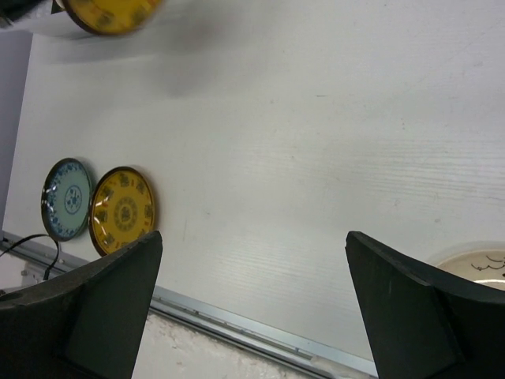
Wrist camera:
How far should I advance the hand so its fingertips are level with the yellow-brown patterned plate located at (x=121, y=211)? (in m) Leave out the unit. 0.223
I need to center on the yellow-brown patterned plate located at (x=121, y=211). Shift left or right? left
